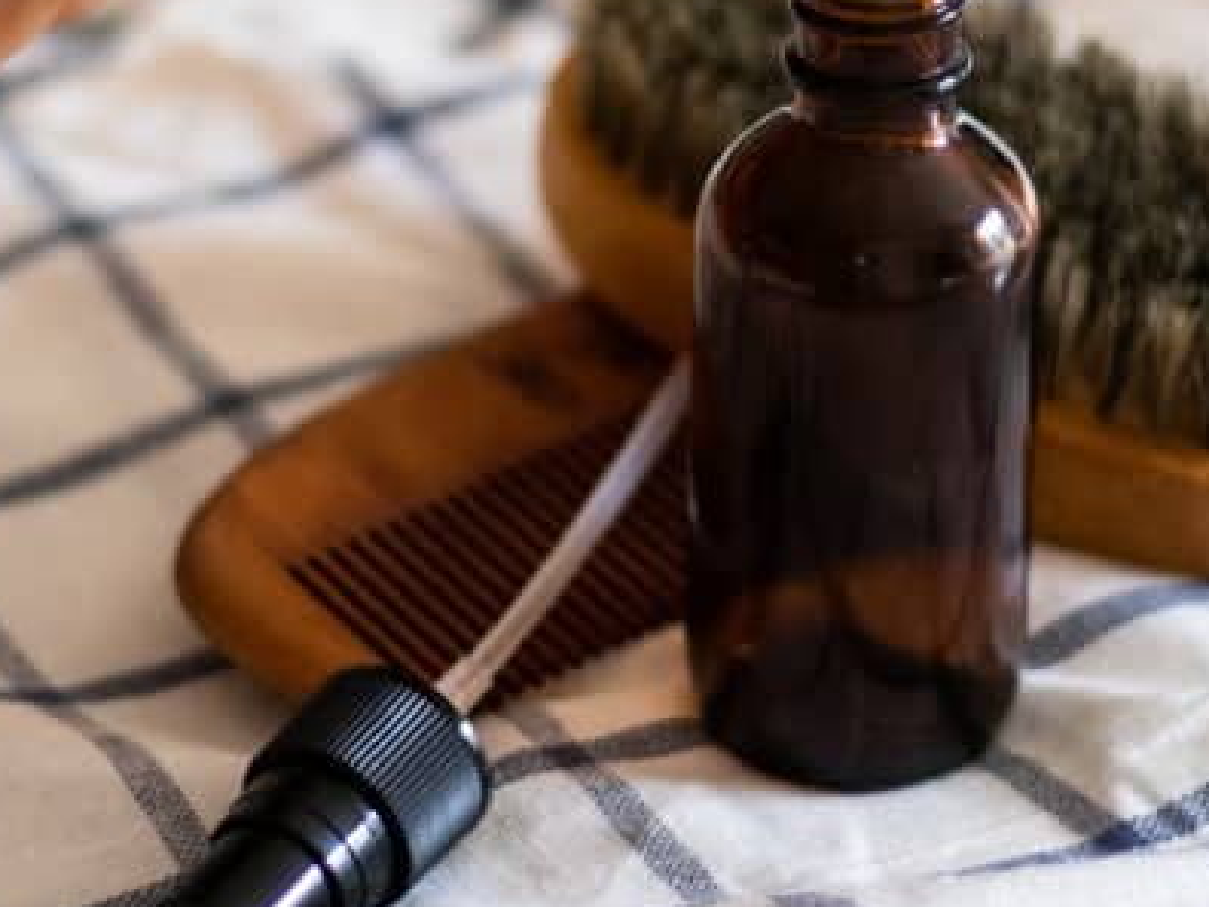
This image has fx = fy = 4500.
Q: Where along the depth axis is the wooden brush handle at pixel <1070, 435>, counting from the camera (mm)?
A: The camera sees the wooden brush handle at pixel <1070, 435> at a depth of 525mm.
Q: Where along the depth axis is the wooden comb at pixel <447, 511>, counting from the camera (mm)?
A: The camera sees the wooden comb at pixel <447, 511> at a depth of 542mm.
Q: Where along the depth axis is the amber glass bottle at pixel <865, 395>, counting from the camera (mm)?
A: The camera sees the amber glass bottle at pixel <865, 395> at a depth of 482mm.
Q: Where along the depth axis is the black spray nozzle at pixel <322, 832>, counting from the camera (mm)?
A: The camera sees the black spray nozzle at pixel <322, 832> at a depth of 469mm.
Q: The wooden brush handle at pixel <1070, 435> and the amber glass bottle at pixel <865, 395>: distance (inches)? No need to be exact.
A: The distance of the wooden brush handle at pixel <1070, 435> from the amber glass bottle at pixel <865, 395> is about 2in.
